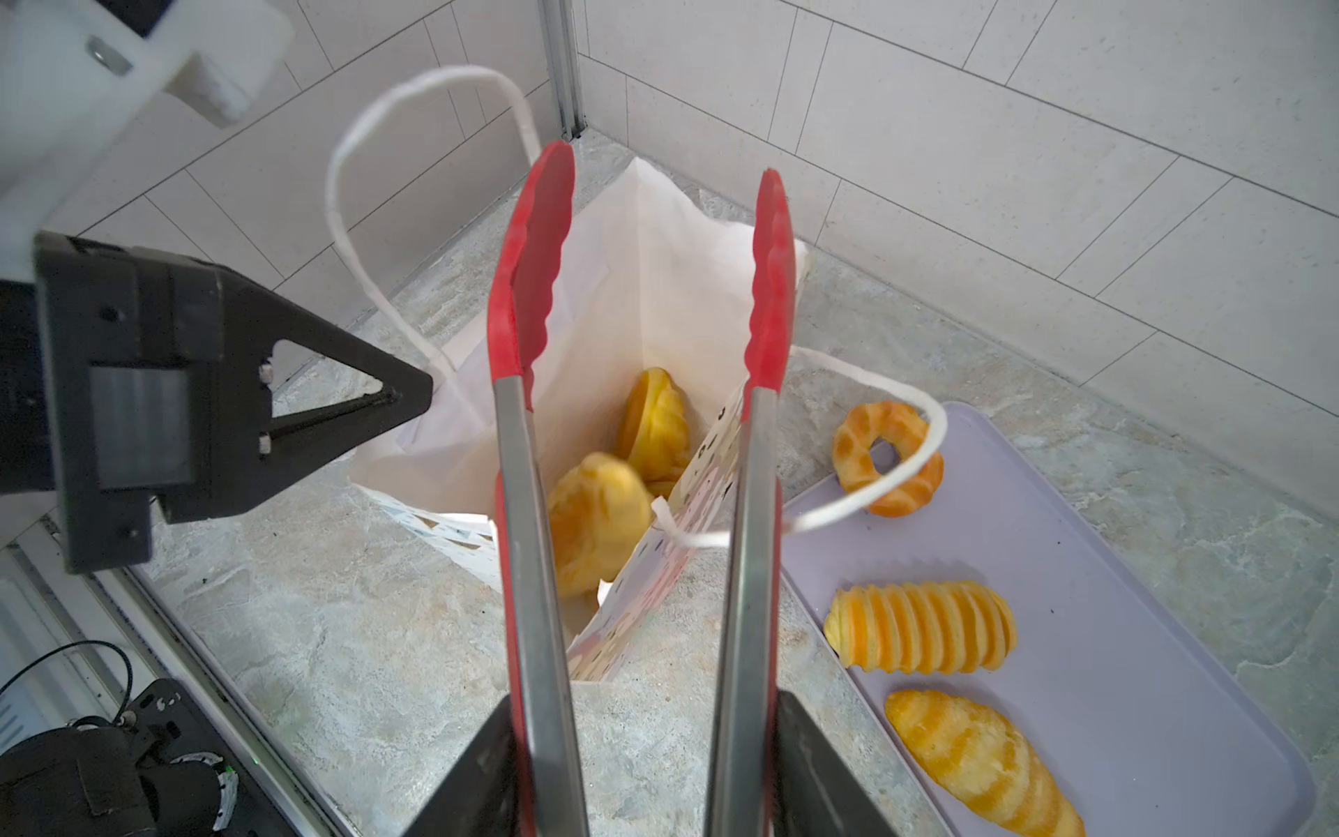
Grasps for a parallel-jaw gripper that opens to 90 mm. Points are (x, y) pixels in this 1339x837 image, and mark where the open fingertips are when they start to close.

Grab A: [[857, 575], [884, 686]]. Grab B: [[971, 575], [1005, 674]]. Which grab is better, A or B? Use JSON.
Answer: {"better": "A", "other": "slips"}

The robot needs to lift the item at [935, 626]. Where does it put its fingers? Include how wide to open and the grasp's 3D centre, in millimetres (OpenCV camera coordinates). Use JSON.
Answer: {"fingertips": [[916, 577], [951, 682]], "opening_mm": 78, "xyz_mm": [243, 138, 395]}

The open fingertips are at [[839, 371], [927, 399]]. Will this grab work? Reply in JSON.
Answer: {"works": false, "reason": "slips"}

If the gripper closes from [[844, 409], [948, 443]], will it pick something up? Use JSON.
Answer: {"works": true}

